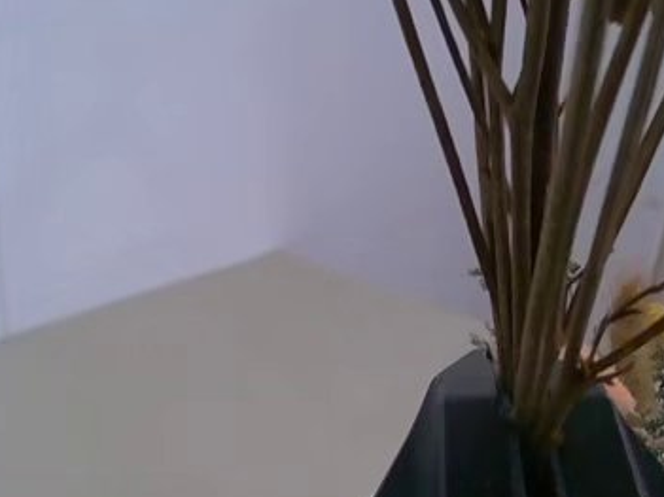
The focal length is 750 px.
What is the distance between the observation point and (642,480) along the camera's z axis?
64 mm

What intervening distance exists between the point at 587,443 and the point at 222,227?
842 millimetres

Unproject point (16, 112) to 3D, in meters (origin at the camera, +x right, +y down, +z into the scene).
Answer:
(-0.263, -0.113, 0.676)

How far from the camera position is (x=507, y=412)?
0.072 m

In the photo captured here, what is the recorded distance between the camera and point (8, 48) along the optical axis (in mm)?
659

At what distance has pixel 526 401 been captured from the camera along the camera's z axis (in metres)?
0.072

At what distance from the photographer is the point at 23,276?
2.329 feet

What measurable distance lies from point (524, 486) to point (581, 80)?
3.7 centimetres

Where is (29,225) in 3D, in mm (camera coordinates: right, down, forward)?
(-267, -18, 706)

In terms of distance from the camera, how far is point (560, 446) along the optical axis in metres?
0.067

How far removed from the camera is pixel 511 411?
0.236ft

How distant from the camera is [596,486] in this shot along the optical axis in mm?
64

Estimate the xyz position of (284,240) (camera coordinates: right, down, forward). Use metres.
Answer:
(-0.059, -0.008, 0.989)

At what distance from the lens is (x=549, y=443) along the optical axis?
0.069 meters

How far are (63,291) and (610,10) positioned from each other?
0.739 m
